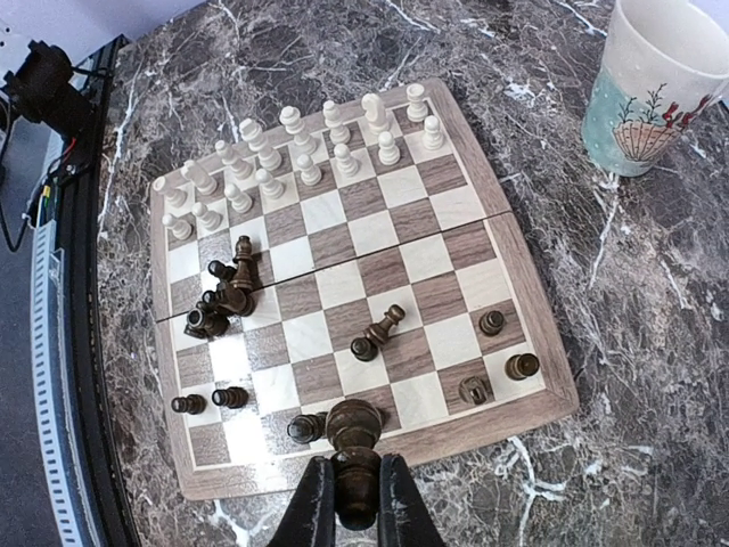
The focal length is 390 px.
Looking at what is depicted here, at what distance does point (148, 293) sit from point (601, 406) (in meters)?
0.387

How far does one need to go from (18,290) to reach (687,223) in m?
0.731

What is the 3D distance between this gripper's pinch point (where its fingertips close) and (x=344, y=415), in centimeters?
1.8

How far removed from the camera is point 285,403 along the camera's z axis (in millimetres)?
250

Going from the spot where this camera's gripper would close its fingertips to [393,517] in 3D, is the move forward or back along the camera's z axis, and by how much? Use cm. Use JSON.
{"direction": "back", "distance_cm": 2.9}

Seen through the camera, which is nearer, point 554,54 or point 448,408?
point 448,408

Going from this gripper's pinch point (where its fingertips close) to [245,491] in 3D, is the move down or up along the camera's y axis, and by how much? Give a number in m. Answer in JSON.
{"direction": "down", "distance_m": 0.099}

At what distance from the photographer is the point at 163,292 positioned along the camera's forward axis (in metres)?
0.295

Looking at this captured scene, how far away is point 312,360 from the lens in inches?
10.05

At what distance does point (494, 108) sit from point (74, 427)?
508 mm

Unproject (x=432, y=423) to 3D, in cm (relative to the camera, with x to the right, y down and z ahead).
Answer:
(4.9, 9.3, 22.8)

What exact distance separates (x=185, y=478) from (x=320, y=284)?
180 millimetres

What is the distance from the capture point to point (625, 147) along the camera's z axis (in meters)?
0.237

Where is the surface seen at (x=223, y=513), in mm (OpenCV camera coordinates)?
(-102, 188, 257)

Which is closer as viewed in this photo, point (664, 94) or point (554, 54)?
point (664, 94)

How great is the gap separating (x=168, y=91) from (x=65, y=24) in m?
0.340

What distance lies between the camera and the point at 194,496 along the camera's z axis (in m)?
0.241

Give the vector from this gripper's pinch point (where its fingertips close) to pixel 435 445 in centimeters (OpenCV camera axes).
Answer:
(5.0, 5.4, 13.0)

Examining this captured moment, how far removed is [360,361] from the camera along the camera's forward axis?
0.817 feet

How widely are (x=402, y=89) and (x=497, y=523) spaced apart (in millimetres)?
348

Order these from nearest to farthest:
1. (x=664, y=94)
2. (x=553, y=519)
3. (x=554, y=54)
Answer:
(x=664, y=94) < (x=553, y=519) < (x=554, y=54)

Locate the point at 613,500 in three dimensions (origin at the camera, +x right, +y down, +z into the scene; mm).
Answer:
(186, 162, 204)

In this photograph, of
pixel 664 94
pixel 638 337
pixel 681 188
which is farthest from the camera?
pixel 681 188

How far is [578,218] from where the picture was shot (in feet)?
0.890

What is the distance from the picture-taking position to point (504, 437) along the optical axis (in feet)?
0.711

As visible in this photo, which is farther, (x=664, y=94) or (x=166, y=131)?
(x=166, y=131)

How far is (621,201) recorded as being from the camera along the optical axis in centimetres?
26.7
